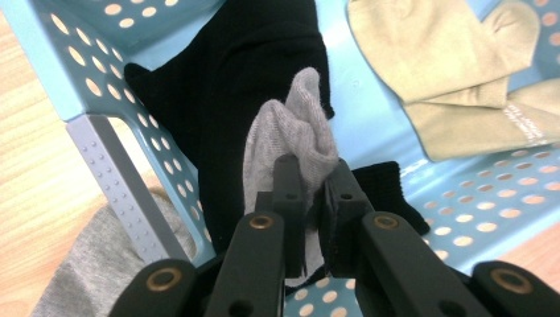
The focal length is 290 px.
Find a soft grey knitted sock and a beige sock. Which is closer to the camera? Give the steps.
Soft grey knitted sock: pixel (291, 128), depth ~ 10.3 cm
Beige sock: pixel (435, 54), depth ~ 20.1 cm
Comparison: 10.3 < 20.1
Answer: soft grey knitted sock
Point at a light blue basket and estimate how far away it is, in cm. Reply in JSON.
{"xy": [485, 197], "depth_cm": 17.4}
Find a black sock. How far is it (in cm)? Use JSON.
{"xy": [378, 177], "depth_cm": 20.3}
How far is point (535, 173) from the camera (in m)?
0.170
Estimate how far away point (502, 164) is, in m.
0.198
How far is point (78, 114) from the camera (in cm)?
11.4
